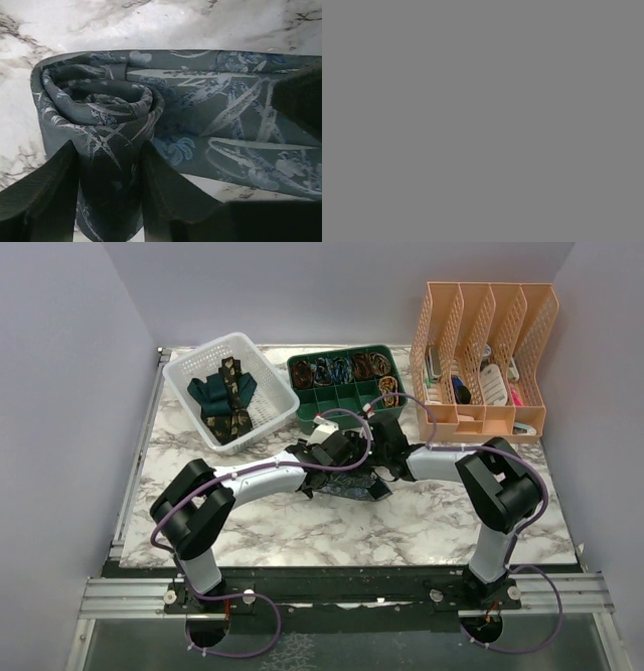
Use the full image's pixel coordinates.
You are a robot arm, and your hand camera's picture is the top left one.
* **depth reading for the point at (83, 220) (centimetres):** 13.7
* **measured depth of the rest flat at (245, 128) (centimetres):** 16.5
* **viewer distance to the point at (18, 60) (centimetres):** 19.6
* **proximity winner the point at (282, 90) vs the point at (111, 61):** point at (282, 90)
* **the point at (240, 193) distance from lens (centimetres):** 18.4
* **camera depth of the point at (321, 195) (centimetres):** 16.9
